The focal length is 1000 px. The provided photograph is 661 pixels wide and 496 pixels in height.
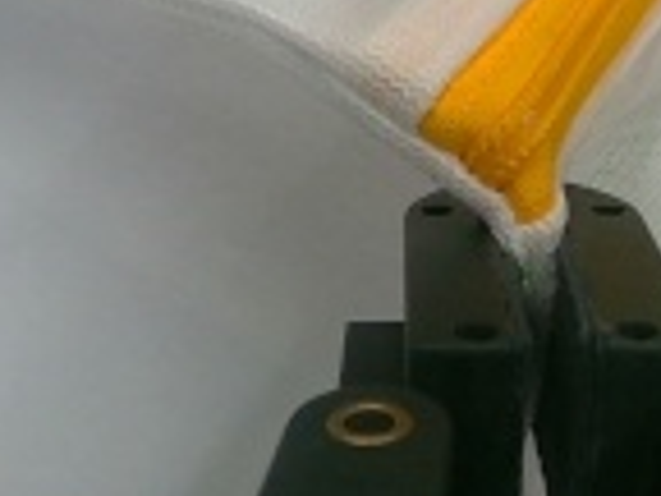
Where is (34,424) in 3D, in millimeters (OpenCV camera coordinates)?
(-36, 22, 125)

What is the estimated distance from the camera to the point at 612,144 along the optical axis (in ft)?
0.48

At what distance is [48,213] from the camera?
14.1 centimetres

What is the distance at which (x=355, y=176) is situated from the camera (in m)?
0.14

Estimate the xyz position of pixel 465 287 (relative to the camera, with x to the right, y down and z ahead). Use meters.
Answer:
(0.012, 0.004, 0.090)

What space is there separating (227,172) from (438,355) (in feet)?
0.24

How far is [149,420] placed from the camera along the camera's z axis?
0.13 meters

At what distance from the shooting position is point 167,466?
0.402 ft

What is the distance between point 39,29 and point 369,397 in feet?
0.33

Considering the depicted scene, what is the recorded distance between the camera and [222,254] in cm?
13.8

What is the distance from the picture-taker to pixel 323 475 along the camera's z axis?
0.07 meters

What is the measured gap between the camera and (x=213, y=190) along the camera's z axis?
0.473 feet

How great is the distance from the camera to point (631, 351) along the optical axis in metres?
0.08

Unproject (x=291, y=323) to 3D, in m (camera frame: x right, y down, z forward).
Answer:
(-0.005, 0.010, 0.133)
